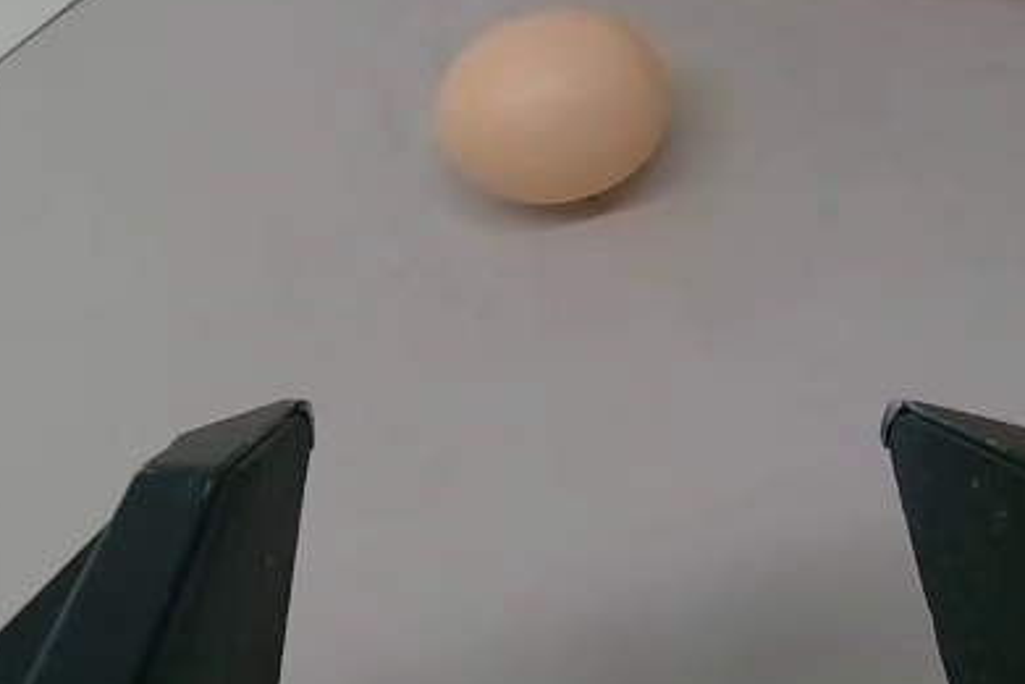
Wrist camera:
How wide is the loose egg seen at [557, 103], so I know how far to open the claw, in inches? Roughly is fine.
For the loose egg seen at [557, 103], the width is 2 inches.
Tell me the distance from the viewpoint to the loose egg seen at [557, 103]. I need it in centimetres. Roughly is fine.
From where the picture was taken, the loose egg seen at [557, 103] is about 19 centimetres away.
